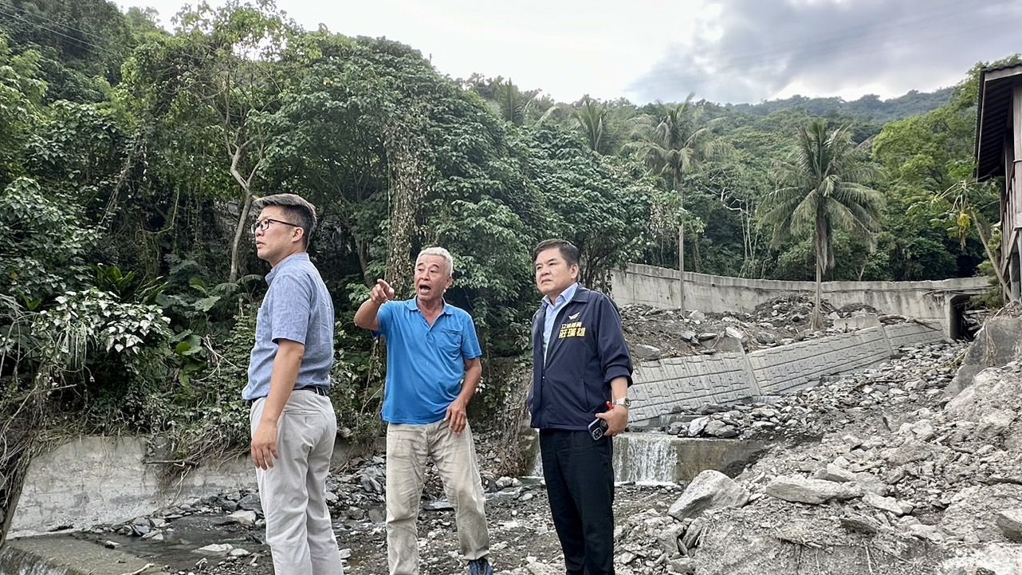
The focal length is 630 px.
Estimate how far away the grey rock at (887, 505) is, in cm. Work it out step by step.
Edges: (863, 496), (911, 512)
Real span ≈ 29.3 cm
Span in pixels = sqrt((911 - 863)^2 + (512 - 496)^2) = 51 px
Distance from the camera = focal length * real span / span in pixels = 630 * 29.3 / 51 = 361.9 cm
